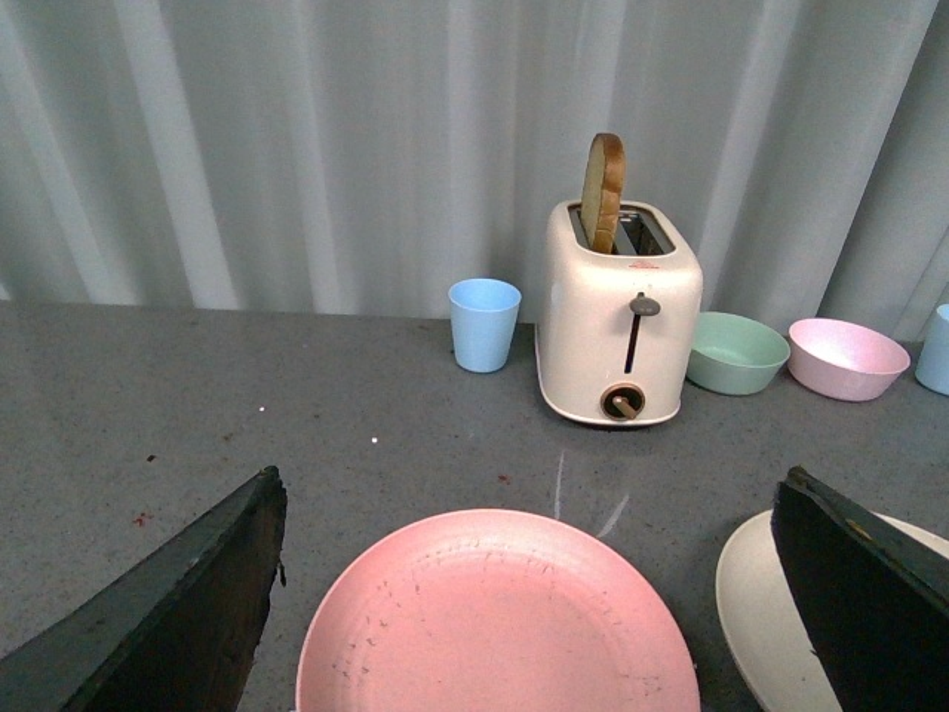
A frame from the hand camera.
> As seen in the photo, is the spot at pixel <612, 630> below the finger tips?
Yes.
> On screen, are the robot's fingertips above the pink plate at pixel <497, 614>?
Yes.
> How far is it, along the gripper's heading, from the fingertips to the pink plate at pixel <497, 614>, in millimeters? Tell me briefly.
Around 185 millimeters forward.
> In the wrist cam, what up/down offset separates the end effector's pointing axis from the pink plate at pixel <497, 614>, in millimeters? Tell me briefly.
278 millimeters down relative to the gripper axis.
